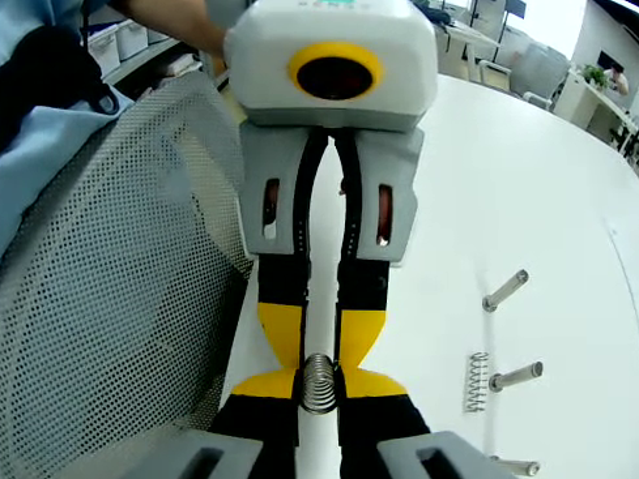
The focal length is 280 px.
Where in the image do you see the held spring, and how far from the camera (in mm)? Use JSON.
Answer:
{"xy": [315, 381], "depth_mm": 98}

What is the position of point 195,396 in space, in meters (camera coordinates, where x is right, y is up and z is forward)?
(-0.111, -0.141, 0.200)

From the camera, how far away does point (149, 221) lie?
0.199 meters

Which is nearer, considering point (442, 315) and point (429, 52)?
point (429, 52)

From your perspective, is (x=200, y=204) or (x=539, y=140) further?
(x=539, y=140)

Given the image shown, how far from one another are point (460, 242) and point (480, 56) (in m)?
4.600

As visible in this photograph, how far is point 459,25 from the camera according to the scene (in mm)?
1588

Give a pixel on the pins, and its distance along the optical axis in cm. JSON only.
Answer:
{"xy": [518, 376], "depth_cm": 15.2}

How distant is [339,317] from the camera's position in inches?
4.77

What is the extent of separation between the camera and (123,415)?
0.132 meters

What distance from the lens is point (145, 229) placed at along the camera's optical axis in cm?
19.5

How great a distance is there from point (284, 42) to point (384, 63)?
0.029 m

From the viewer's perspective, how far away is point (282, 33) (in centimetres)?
5.8

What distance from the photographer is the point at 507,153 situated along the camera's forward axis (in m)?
0.384

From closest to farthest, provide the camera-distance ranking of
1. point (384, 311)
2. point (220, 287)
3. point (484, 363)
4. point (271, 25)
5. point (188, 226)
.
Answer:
1. point (271, 25)
2. point (384, 311)
3. point (484, 363)
4. point (188, 226)
5. point (220, 287)

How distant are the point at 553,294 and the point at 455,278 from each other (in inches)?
5.60

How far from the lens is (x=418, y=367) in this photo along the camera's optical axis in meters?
0.197

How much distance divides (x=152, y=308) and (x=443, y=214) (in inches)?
12.17

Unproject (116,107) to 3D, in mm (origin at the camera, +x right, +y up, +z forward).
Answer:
(-162, 105, 156)
